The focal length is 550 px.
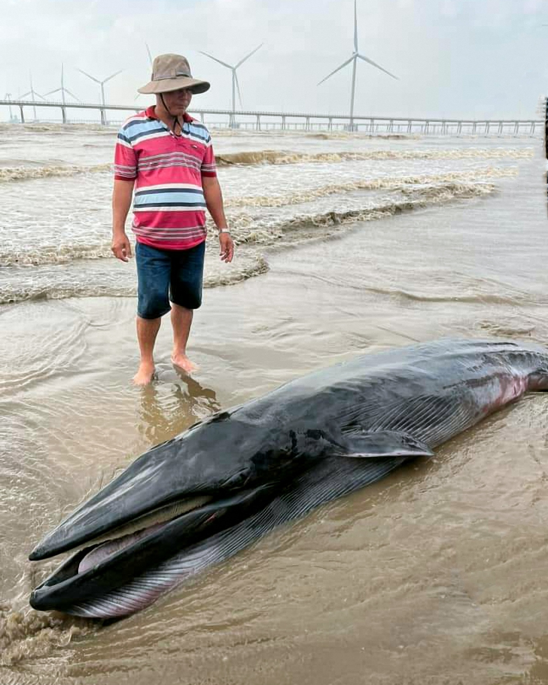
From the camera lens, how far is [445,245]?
907 centimetres

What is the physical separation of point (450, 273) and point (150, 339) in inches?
183

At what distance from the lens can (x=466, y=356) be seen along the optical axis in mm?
3840

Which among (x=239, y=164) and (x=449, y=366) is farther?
(x=239, y=164)

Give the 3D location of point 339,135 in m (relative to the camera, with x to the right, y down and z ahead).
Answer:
(7.19, -22.82, 60.84)

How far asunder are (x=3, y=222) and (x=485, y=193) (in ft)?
39.3

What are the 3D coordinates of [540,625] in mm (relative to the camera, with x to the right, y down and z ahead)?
(1004, 1070, 2080)

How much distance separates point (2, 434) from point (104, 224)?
291 inches

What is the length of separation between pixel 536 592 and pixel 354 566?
0.74 meters

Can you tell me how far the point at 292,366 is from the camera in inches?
177

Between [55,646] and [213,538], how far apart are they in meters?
0.71

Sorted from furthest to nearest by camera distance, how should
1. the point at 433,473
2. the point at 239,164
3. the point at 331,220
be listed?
the point at 239,164 > the point at 331,220 > the point at 433,473

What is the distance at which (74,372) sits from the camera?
171 inches

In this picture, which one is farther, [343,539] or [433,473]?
[433,473]

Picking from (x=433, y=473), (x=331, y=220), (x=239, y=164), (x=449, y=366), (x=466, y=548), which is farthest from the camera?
(x=239, y=164)

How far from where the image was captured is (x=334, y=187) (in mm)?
15047

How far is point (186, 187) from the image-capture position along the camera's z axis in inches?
160

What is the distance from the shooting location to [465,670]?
6.26ft

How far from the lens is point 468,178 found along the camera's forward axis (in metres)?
18.3

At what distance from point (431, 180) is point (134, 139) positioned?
50.3 ft

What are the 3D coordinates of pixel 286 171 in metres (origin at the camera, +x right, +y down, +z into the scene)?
(0.46, -6.34, 20.36)

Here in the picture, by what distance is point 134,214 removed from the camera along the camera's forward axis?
405 centimetres

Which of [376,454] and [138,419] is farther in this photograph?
[138,419]
